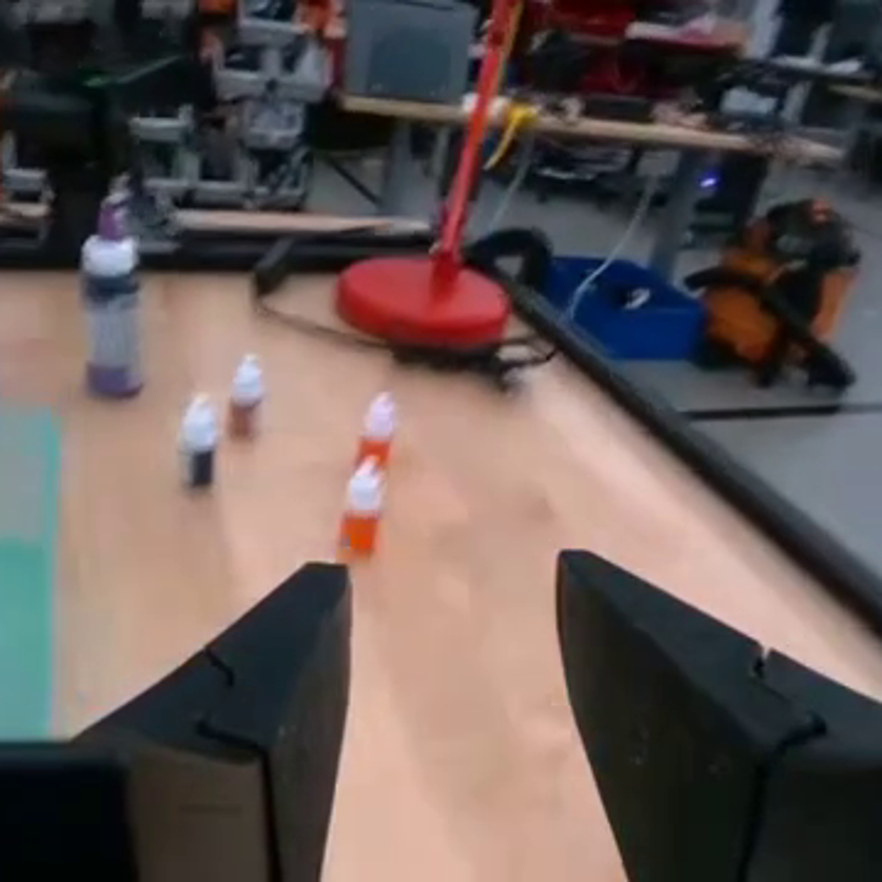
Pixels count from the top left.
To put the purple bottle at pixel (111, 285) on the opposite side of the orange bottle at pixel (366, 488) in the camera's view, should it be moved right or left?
right
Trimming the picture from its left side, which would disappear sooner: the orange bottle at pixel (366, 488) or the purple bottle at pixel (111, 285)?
the purple bottle
